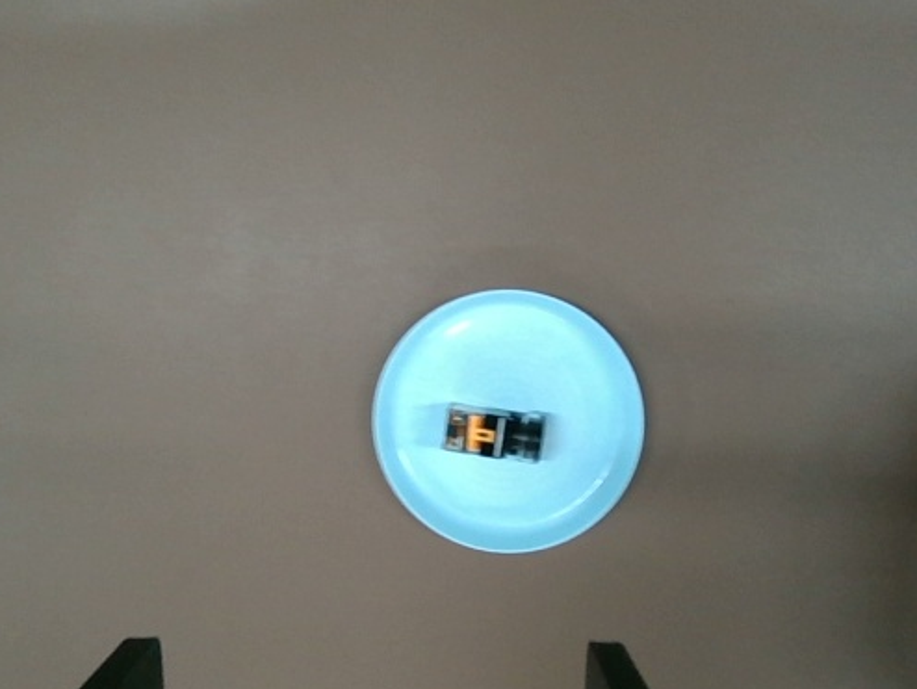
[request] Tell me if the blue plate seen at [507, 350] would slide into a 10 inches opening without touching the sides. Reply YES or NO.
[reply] YES
